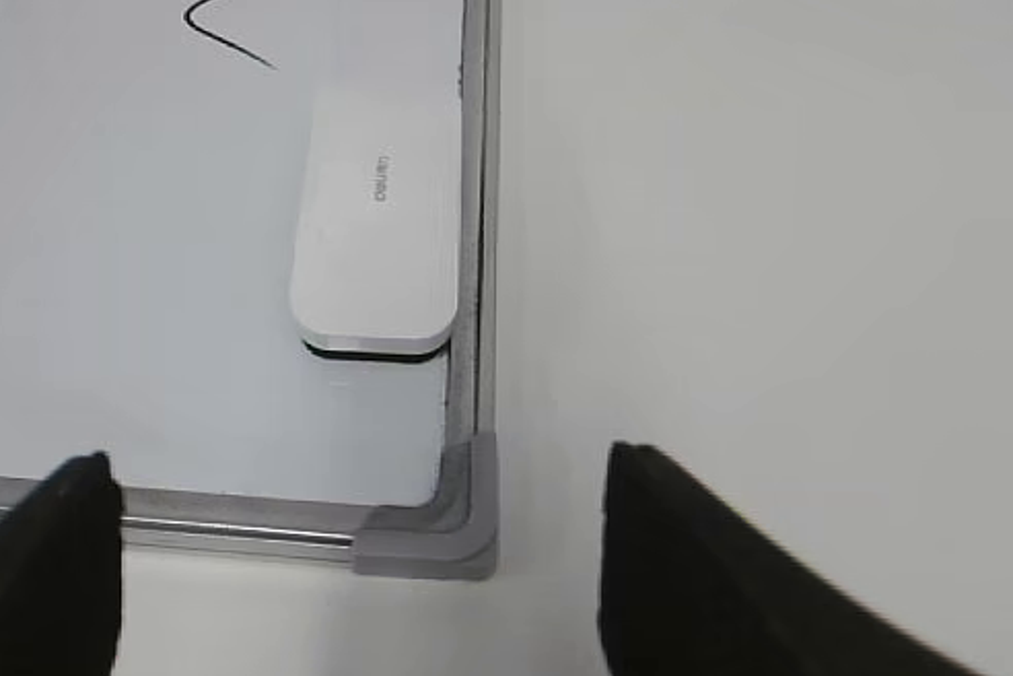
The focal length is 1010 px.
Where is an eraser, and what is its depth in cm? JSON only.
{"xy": [377, 219], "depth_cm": 38.7}
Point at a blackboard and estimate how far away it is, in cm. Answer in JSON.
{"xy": [470, 157], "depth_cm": 43.7}
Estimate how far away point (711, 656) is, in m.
0.089
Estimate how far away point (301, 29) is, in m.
0.499
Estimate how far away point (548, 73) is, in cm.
48.8
